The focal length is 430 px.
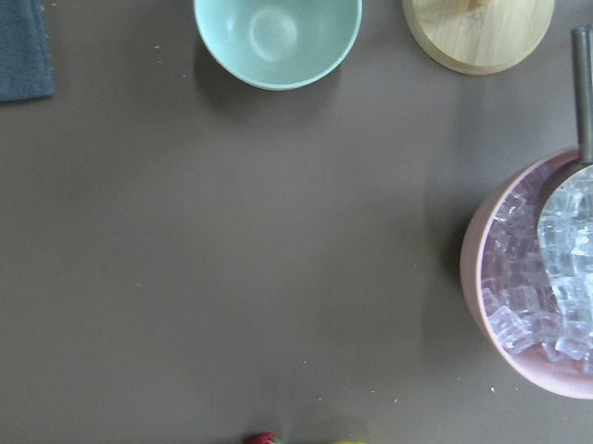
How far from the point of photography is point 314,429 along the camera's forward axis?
40.9cm

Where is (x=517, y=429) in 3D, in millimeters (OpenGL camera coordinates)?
(219, -209, -426)

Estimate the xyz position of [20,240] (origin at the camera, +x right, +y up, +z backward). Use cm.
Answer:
(-24.8, -1.8, -38.3)

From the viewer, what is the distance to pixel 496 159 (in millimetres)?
420

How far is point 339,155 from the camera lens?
1.335 feet

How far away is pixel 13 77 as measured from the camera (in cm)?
37.0

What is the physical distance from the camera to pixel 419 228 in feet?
1.36

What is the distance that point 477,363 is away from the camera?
1.382 ft

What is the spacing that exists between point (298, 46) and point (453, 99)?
0.517ft

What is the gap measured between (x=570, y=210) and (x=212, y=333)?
1.050 ft

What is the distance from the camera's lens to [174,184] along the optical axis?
39.5cm

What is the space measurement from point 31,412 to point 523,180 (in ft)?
1.53

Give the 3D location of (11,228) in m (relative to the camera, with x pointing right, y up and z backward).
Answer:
(-0.256, -0.007, -0.382)

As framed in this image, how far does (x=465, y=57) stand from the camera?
0.40m

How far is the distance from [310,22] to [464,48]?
5.81 inches

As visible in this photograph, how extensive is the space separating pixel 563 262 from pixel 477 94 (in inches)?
7.08

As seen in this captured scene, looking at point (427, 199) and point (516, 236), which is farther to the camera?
point (427, 199)

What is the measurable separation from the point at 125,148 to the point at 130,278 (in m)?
0.12

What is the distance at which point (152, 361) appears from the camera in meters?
0.39

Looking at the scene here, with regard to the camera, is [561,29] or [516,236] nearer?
[516,236]
